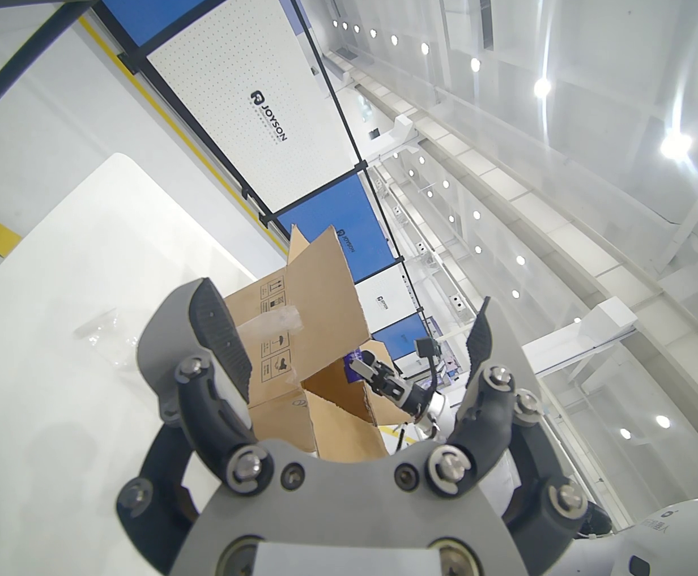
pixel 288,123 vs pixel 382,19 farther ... pixel 382,19
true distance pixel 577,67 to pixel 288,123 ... 4.62 m
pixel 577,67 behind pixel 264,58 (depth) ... 1.77 m
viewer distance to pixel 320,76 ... 2.12 m
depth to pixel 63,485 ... 0.21 m
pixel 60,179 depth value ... 0.96 m
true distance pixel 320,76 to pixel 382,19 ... 7.18 m
